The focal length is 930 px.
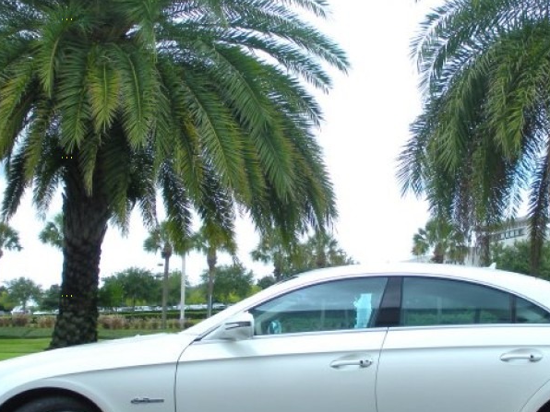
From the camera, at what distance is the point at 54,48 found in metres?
10.7

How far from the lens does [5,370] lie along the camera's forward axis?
5721 millimetres

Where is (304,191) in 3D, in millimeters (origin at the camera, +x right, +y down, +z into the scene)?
(407, -206, 13000)

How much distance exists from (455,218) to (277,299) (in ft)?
24.6

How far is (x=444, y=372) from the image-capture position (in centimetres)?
529

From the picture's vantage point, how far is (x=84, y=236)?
12.3 m

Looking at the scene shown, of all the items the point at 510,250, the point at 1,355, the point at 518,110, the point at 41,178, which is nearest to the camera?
the point at 518,110

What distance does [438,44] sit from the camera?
12648 millimetres

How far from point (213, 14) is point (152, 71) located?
1.05m

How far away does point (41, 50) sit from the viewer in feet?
35.7

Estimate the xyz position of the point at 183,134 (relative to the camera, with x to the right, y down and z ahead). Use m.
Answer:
(-1.11, -0.87, 11.38)

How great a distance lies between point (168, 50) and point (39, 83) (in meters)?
1.89

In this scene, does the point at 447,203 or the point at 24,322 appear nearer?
the point at 447,203

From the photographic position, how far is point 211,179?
12761mm

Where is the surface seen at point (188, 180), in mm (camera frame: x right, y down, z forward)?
(-1016, -307, 11145)

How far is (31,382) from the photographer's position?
219 inches

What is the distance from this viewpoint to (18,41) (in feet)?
38.5

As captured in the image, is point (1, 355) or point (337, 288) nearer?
point (337, 288)

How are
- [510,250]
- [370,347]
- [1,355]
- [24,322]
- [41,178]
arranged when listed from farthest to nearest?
[24,322] > [510,250] > [1,355] > [41,178] > [370,347]

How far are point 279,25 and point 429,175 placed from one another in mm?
3008

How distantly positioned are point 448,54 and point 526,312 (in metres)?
7.57

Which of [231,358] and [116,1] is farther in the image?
[116,1]

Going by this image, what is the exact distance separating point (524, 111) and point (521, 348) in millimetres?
6207
